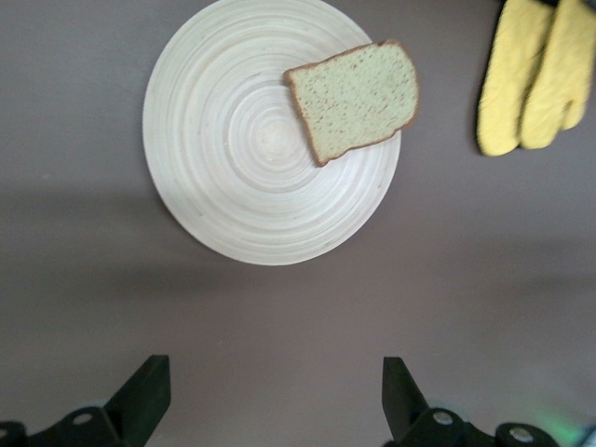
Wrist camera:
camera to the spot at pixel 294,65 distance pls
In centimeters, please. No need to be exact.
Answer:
Maybe 41 cm.
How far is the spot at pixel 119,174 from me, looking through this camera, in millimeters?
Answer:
Somewhere near 394 mm.
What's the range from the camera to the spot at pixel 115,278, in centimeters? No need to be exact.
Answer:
42 cm.
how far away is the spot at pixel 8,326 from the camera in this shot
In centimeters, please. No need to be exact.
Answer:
Somewhere near 39 cm.
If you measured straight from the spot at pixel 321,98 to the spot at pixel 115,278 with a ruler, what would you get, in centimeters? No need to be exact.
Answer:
32 cm
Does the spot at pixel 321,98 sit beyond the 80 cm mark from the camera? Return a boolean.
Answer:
False
